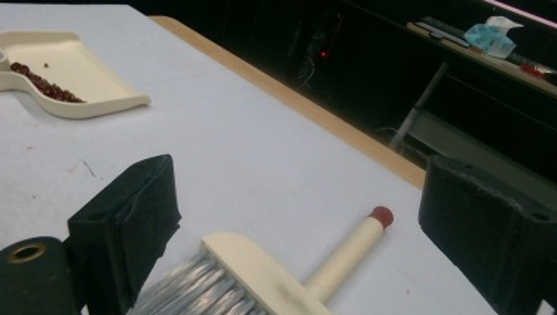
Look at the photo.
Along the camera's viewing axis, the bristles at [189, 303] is 8 inches out.
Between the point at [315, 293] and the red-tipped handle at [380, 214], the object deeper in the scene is the red-tipped handle at [380, 214].
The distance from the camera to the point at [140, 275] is 3 inches.
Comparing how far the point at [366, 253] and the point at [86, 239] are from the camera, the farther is the point at [366, 253].
